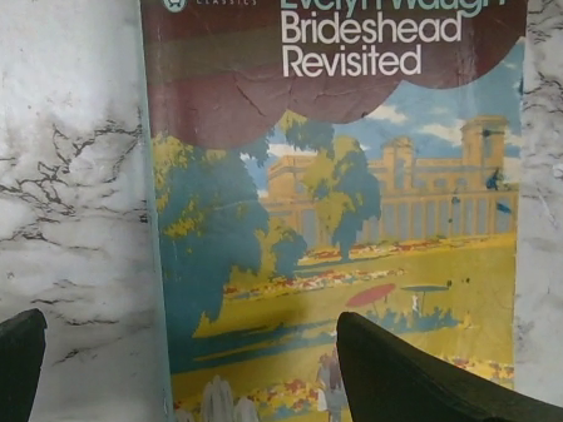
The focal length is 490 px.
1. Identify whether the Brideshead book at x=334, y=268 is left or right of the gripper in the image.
right
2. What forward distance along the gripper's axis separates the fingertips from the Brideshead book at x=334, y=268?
~2.3 centimeters
